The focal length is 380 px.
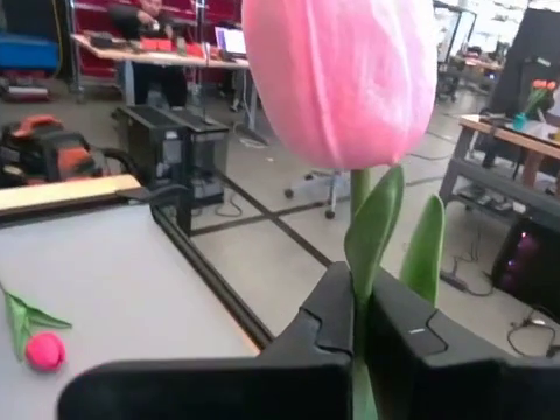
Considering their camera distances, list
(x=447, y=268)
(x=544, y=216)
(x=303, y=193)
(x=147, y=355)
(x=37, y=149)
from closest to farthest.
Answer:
1. (x=147, y=355)
2. (x=37, y=149)
3. (x=544, y=216)
4. (x=447, y=268)
5. (x=303, y=193)

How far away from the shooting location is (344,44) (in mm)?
75

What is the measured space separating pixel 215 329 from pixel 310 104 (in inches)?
20.01

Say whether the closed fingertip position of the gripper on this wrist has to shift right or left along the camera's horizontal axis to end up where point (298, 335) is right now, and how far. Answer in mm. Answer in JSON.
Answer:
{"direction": "left", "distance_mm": 19}

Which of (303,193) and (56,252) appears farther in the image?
(303,193)

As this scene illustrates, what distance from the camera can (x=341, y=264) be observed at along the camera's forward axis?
0.336ft

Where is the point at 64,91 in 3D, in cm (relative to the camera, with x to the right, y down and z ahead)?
(-225.9, -125.2, 422.7)

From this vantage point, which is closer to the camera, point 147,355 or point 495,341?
point 147,355

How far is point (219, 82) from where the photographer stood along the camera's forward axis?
15.893ft

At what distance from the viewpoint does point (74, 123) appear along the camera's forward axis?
3459 millimetres

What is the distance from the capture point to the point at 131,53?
291.6cm

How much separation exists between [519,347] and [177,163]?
215.2 cm

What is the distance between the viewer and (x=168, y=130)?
226.4cm

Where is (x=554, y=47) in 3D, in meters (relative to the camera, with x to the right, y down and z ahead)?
(2.839, -1.689, 3.610)

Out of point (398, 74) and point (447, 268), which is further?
point (447, 268)

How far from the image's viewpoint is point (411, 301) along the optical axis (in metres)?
0.08

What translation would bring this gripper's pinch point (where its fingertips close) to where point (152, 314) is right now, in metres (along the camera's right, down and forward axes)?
(-0.200, 0.128, 0.443)

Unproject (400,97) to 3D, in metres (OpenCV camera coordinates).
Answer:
(0.026, -0.024, 0.080)

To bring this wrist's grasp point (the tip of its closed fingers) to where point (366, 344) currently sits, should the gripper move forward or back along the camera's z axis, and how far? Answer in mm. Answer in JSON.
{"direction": "back", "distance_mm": 23}

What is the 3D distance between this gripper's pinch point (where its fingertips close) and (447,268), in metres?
2.44

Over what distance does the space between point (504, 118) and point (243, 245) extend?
6.327 ft

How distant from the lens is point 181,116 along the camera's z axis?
250.8 centimetres

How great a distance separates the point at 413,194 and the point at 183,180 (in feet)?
6.29

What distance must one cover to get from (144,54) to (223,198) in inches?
51.58

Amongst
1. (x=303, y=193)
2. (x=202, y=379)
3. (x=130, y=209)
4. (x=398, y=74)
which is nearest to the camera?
(x=202, y=379)

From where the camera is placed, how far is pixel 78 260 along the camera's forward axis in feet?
2.04

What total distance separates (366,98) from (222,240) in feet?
7.21
